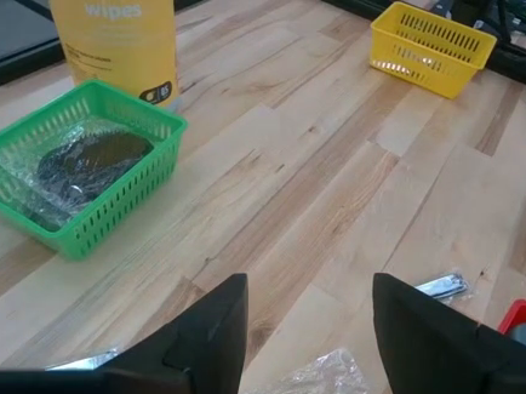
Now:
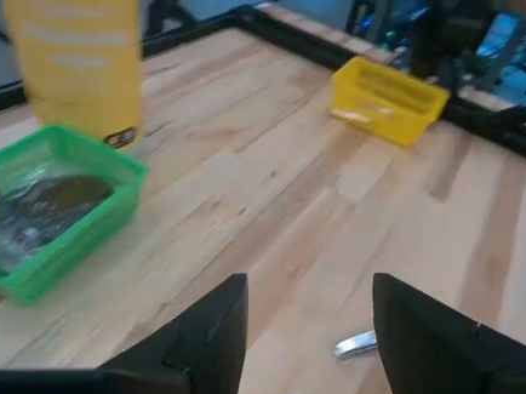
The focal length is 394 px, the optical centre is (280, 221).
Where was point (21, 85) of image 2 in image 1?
[59, 42]
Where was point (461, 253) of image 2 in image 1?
[510, 208]
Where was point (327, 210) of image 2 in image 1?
[368, 165]
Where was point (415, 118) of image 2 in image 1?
[460, 66]
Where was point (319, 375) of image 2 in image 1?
[365, 328]
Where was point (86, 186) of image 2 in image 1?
[126, 142]
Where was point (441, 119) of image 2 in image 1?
[487, 68]
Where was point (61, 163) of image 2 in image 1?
[100, 119]
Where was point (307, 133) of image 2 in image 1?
[344, 86]
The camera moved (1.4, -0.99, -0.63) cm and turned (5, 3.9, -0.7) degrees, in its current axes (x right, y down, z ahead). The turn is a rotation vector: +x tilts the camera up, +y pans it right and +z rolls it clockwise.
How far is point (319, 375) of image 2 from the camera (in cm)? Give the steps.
Same point in image 1: (365, 328)
Lens distortion: small
Without the rotation = (365, 328) rotated by (-5, -3.9, 0.7) degrees = (338, 365)
Disparity in x = 338 - 319 = 19 px
Pixels from centre = 338 - 280 = 58 px
Depth = (focal length * move right - pixels from centre * move ahead) / disparity = (394 * 1.4 - 58 * (-0.63)) / 19 = (551.6 - (-36.54)) / 19 = 588.14 / 19 = 31.0 cm
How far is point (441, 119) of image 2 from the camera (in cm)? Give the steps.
Same point in image 1: (487, 68)
Lens distortion: small
Without the rotation = (487, 68) rotated by (-5, -3.9, 0.7) degrees = (450, 113)
Disparity in x = 450 - 441 = 9 px, too small to triangulate
Depth ~ 65.0 cm
